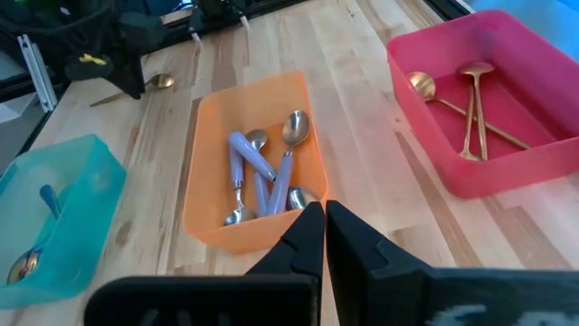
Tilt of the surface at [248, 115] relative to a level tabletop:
82 deg
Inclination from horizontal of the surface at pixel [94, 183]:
81 deg
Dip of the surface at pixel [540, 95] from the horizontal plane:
87 deg
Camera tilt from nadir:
41 deg
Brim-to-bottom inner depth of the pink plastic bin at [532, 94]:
6.3 cm
